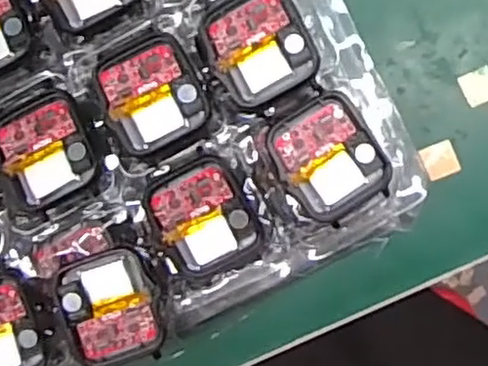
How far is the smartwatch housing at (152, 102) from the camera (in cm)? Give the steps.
Endpoints: (125, 46), (174, 144)
Real span: about 4.2 cm
Span in the image = sqrt((174 - 125)^2 + (144 - 46)^2) = 110 px
Focal length: about 700 px
Depth = focal length * real span / span in the image = 700 * 4.2 / 110 = 26.7 cm
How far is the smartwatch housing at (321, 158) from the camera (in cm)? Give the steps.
Endpoints: (297, 110), (357, 208)
Real span: about 4.3 cm
Span in the image = sqrt((357 - 297)^2 + (208 - 110)^2) = 115 px
Depth = focal length * real span / span in the image = 700 * 4.3 / 115 = 26.2 cm
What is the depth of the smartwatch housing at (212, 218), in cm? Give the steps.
Endpoints: (183, 166), (238, 267)
Real span: about 4.5 cm
Span in the image = sqrt((238 - 183)^2 + (267 - 166)^2) = 115 px
Depth = focal length * real span / span in the image = 700 * 4.5 / 115 = 27.4 cm
